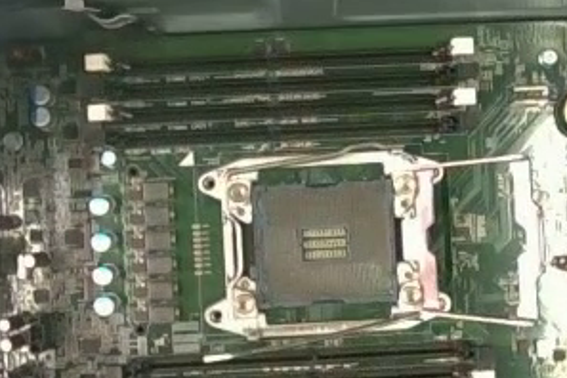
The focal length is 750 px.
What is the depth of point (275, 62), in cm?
31.6
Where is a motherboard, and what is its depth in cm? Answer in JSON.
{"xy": [235, 241], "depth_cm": 31.5}
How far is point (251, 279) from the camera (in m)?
0.315
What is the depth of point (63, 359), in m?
0.313
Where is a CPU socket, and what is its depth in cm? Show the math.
Pixel: (329, 254)
Endpoints: (226, 250), (428, 238)
Apparent size = √((428 - 226)² + (250 - 238)²) = 202 px
Actual size ≈ 8.5 cm
Distance from the camera = focal length × actual size / apparent size = 750 × 8.5 / 202 = 31.6 cm
